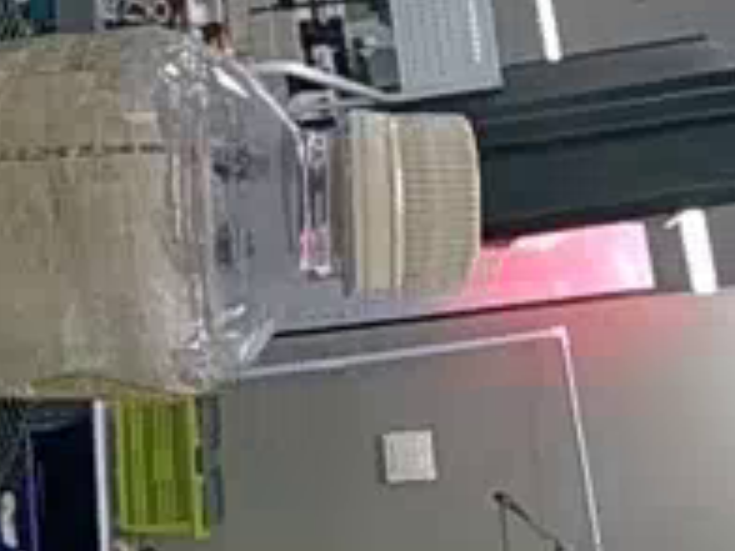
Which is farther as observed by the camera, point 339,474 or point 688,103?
point 339,474

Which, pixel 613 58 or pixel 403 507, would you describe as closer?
pixel 613 58

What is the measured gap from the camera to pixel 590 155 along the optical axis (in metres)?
1.50

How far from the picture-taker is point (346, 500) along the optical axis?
2.13 metres

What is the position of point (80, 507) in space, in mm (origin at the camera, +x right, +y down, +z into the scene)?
(-682, 550, 1929)

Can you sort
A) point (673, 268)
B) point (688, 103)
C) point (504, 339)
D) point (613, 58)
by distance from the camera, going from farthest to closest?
point (673, 268)
point (504, 339)
point (613, 58)
point (688, 103)

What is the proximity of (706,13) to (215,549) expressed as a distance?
309.3 cm

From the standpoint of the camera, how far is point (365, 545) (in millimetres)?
2115

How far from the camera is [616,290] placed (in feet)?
7.28

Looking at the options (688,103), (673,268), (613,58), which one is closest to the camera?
(688,103)

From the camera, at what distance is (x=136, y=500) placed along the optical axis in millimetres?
1867

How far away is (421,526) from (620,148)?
3.647 feet

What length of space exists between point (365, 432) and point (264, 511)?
0.33 meters

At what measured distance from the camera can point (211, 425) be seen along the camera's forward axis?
2083 millimetres

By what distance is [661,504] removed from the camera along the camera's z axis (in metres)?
2.08

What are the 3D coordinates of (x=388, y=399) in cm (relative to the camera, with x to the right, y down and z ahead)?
(5.0, 32.1, 215.7)

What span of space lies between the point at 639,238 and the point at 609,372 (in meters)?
0.38

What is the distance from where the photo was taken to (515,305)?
220.3 cm

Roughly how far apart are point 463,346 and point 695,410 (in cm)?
61.2

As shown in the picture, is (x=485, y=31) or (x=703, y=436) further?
(x=703, y=436)

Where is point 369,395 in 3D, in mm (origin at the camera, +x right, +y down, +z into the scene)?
(1, 312, 2164)

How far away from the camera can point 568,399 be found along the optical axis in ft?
6.75

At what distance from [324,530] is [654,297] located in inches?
40.91
